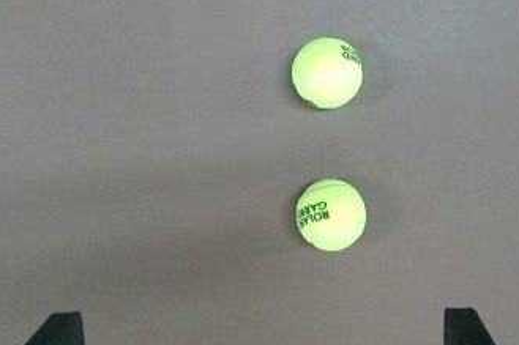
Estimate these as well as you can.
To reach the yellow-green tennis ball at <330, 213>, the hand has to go right.
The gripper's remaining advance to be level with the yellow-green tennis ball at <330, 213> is 39 cm.
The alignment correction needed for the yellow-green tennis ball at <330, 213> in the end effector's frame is 4 cm right and 9 cm down.
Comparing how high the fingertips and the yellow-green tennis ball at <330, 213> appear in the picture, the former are lower.
